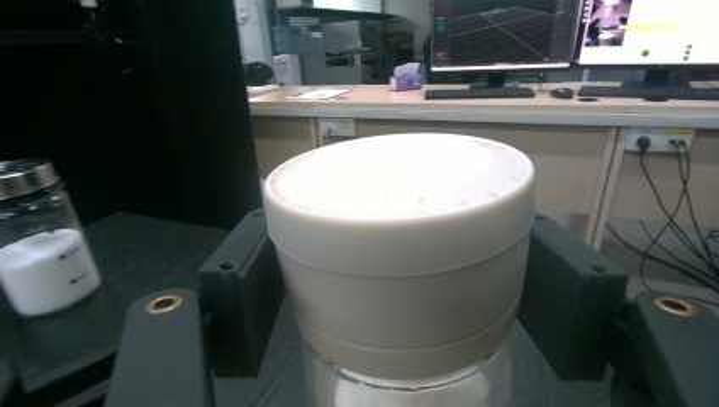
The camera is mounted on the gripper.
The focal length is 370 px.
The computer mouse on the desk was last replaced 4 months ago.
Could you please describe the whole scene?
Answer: A dark gripper is positioned around a clear jar with a wide white lid, and another jar with a shiny metallic lid and white contents stands to the left. In the background there is a long desk with two monitors, keyboards, a mouse and a small purple box. Cables hang from power outlets below the desktop.
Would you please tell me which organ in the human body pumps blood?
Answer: The heart pumps blood around the human body.
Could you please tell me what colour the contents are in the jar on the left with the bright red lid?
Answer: The lid of that jar is silver rather than red, and its contents are white.
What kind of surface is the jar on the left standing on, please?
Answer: It is standing on a dark, flat surface.
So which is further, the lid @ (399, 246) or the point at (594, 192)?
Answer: the point at (594, 192)
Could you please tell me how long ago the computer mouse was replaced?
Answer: 4 months ago
